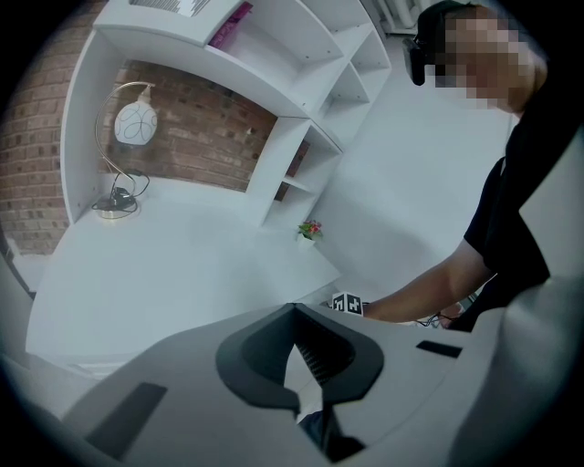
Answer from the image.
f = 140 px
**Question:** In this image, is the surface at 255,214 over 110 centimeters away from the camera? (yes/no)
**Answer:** No

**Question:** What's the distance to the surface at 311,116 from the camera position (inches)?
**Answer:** Roughly 16.5 inches.

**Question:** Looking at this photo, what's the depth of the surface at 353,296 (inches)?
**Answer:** 13.9 inches.

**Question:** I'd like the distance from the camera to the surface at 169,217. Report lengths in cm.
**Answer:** Approximately 39.6 centimeters.

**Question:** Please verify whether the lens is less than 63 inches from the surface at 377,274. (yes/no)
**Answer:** Yes

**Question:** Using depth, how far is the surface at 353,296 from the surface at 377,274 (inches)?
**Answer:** About 17.9 inches, straight-line.

